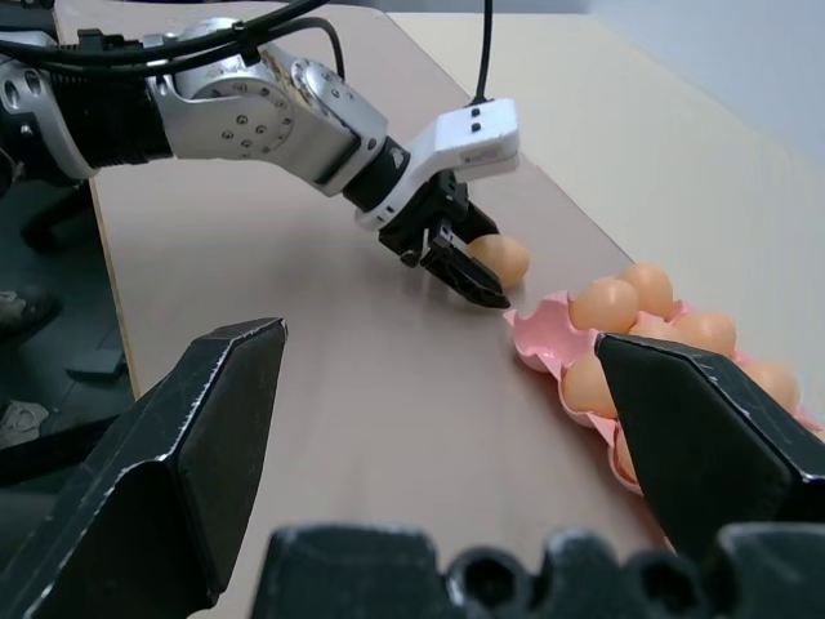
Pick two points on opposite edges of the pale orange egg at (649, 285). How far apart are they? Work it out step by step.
Physical size ≈ 4.2 cm
Endpoints: (636, 264), (668, 316)
Size in the image = √((668 - 636)² + (316 - 264)²) = 61 px
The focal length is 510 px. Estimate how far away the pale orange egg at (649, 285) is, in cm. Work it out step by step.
Distance = focal length · physical size / size in the image = 510 · 4.2 / 61 = 35.1 cm
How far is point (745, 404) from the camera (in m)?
0.066
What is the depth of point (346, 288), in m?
0.354
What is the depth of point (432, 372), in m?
0.317
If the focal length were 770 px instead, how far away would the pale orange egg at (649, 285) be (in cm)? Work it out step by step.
Distance = focal length · physical size / size in the image = 770 · 4.2 / 61 = 53.0 cm
